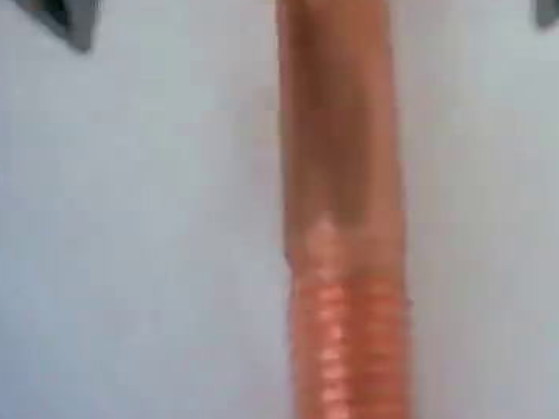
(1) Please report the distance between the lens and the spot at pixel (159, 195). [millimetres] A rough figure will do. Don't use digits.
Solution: One hundred fifty-nine millimetres
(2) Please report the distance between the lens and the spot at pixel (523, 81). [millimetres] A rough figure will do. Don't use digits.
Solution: One hundred forty-three millimetres
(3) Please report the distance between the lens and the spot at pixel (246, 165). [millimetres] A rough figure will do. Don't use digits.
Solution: One hundred fifty-five millimetres
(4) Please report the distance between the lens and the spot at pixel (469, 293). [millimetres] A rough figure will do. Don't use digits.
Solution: One hundred seventy millimetres
